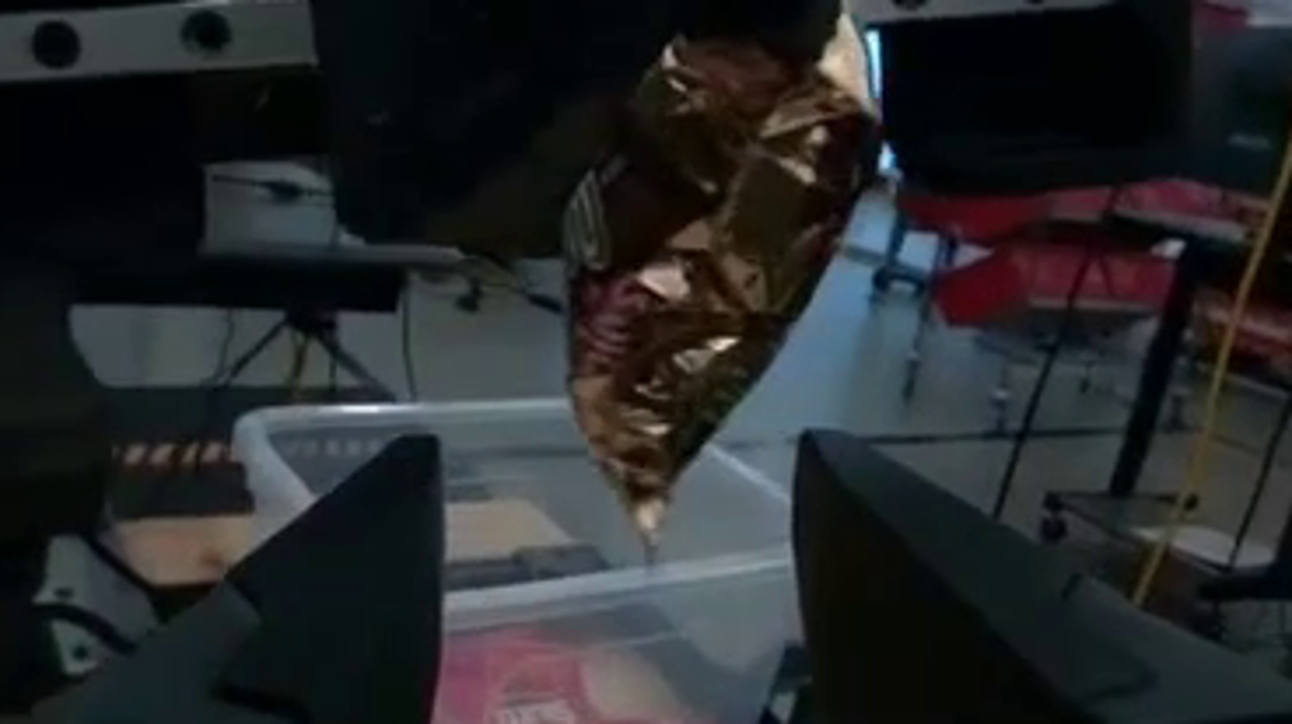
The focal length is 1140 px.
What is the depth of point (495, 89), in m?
0.131
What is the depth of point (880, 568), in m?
0.083
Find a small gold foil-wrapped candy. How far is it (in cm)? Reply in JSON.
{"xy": [705, 222], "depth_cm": 9.7}
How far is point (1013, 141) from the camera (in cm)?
17.9
